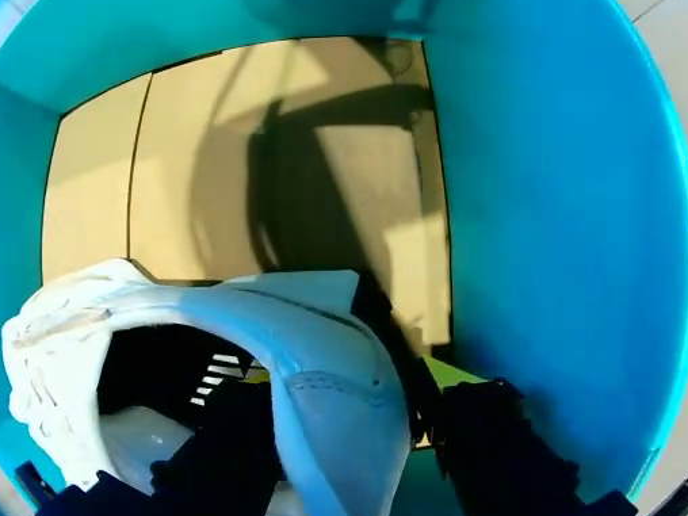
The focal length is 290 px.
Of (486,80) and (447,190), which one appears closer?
(486,80)

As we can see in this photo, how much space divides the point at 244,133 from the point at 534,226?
162mm

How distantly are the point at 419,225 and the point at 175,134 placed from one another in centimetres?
17.2

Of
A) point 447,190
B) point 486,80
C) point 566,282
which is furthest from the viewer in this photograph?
point 447,190

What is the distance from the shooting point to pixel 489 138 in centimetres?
10.0

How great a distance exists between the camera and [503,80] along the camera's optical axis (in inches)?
3.17

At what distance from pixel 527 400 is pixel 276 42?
0.249m

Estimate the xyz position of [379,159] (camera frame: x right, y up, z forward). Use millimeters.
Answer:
(20, 57, 157)

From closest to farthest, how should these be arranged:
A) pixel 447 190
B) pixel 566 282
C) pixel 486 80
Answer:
pixel 566 282 < pixel 486 80 < pixel 447 190

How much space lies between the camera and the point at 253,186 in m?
0.158

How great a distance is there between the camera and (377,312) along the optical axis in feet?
0.515

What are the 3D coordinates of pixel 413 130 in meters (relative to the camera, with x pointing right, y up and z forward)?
(0.041, 0.077, 0.157)

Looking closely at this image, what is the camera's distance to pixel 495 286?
0.107 meters

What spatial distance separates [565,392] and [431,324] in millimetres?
98

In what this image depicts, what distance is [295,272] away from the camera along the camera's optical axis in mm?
145

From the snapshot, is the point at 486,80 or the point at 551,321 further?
the point at 486,80

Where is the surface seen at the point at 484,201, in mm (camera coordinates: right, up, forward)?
(61, 25, 113)

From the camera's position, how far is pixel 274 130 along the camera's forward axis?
158 millimetres

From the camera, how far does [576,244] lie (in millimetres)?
59

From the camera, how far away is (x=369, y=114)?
6.21 inches

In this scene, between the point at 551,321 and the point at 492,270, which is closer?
the point at 551,321

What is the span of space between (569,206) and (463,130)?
0.080 meters

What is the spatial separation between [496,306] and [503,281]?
0.51 inches
